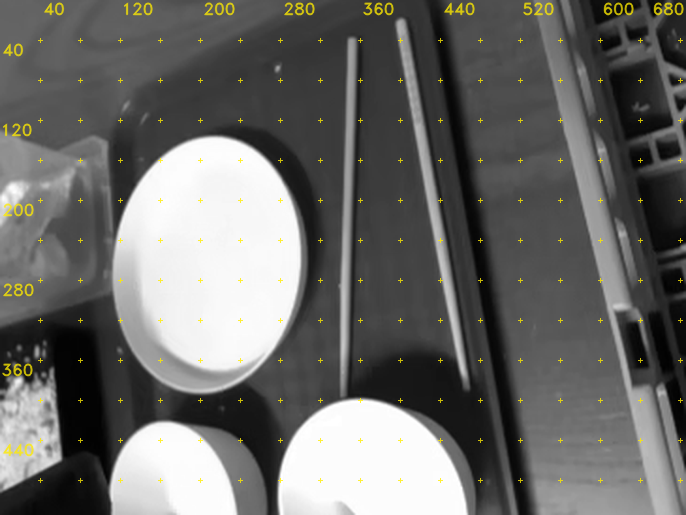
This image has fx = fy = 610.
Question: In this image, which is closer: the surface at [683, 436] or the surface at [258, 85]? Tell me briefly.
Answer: The surface at [683, 436], it seems.

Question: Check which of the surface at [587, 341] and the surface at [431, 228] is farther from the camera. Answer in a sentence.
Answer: The surface at [431, 228] lies farther out.

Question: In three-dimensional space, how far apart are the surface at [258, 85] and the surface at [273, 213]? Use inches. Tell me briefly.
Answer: Roughly 3.9 inches in a straight line.

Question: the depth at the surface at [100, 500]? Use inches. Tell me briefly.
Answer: Close to 3.8 inches.

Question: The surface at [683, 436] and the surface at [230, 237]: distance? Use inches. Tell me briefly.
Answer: Around 12.8 inches, point to point.

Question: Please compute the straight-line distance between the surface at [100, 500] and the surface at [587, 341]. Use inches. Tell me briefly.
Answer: About 11.2 inches, straight-line.

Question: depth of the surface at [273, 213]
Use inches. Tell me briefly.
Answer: Maybe 17.4 inches.

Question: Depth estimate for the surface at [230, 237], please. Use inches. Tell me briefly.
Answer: Approximately 18.3 inches.

